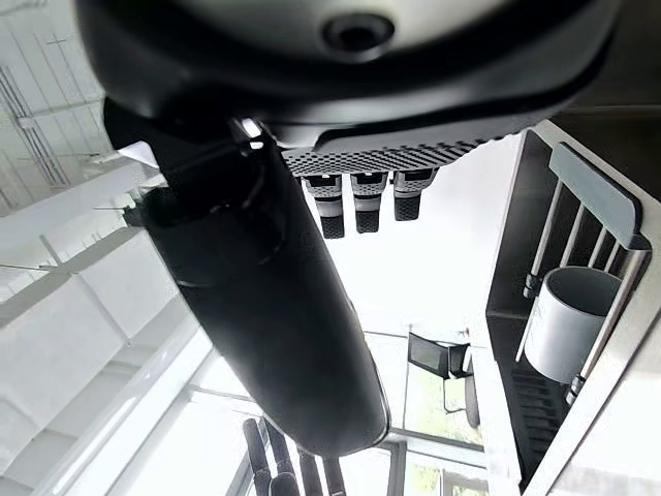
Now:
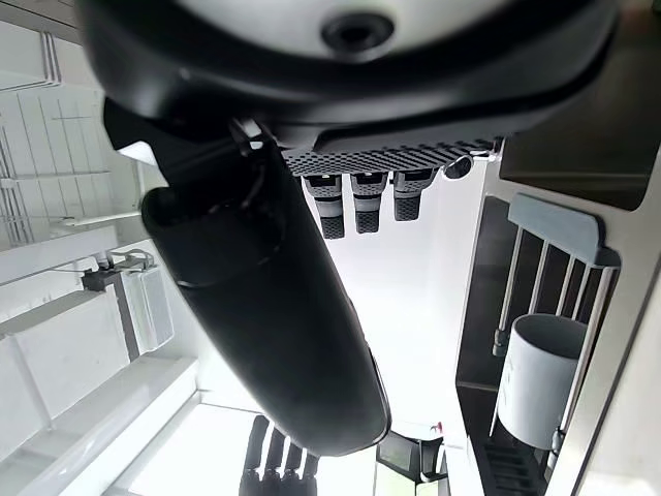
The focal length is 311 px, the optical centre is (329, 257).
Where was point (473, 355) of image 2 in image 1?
[505, 286]
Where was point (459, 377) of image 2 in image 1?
[489, 307]
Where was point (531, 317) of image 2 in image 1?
[563, 271]
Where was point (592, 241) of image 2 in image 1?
[628, 224]
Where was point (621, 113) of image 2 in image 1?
out of view
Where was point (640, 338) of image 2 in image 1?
[654, 328]
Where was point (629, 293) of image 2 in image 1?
[652, 287]
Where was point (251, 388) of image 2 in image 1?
on the gripper
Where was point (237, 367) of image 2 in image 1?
on the gripper
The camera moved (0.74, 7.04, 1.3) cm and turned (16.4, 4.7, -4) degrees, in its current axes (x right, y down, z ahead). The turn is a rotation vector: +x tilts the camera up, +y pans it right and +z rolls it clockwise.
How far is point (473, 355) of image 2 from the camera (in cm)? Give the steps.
In image 1: (505, 286)
Lens distortion: small
Without the rotation = (505, 286) rotated by (-16.4, -4.7, 4) degrees = (479, 390)
Shift in y = 390 − 355 = 35 px
Pixels from centre = 390 − 257 = 133 px
Depth = (focal length × move down − pixels from centre × move ahead) / shift = (311 × 7.04 − 133 × 1.3) / 35 = (2189.44 − 172.9) / 35 = 2016.54 / 35 = 57.6 cm
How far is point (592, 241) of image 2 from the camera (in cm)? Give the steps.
In image 1: (628, 224)
Lens distortion: small
Without the rotation = (628, 224) rotated by (-16.4, -4.7, 4) degrees = (586, 332)
Shift in y = 332 − 241 = 91 px
Pixels from centre = 332 − 257 = 75 px
Depth = (focal length × move down − pixels from centre × move ahead) / shift = (311 × 7.04 − 75 × 1.3) / 91 = (2189.44 − 97.5) / 91 = 2091.94 / 91 = 23.0 cm
